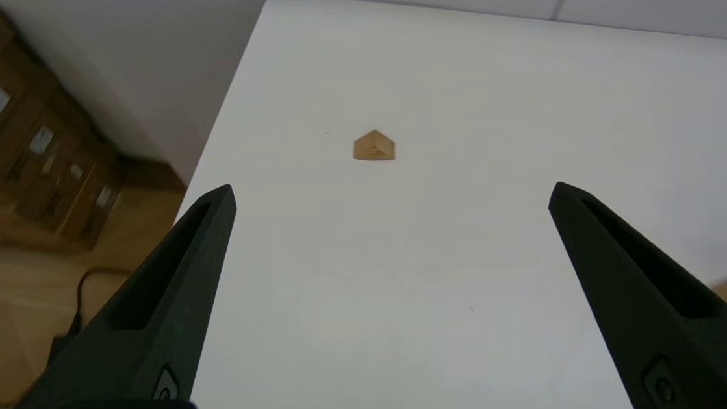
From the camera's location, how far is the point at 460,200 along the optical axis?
0.46 m

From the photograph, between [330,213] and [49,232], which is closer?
[330,213]

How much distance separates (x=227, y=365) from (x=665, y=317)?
379 mm

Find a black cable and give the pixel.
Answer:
[80, 293]

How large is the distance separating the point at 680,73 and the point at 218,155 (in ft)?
1.97

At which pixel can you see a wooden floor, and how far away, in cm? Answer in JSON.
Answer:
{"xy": [4, 313], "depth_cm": 113.4}

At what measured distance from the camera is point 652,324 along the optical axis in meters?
0.08

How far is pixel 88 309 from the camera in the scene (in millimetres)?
1136

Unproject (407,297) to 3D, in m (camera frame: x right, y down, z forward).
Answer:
(0.044, 0.092, 0.411)

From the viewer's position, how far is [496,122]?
51.1 centimetres

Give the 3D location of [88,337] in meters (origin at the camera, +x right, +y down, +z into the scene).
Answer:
(-0.047, 0.023, 0.071)

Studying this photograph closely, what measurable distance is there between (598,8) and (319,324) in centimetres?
55.1

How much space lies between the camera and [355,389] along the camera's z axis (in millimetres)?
372

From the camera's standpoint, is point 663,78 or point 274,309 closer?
point 274,309

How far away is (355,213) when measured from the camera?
1.493 ft

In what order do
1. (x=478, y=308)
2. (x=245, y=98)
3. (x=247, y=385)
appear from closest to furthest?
(x=247, y=385) → (x=478, y=308) → (x=245, y=98)

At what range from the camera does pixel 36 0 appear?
772mm

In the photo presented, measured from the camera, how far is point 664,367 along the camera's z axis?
7.6 cm

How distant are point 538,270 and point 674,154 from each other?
0.771ft
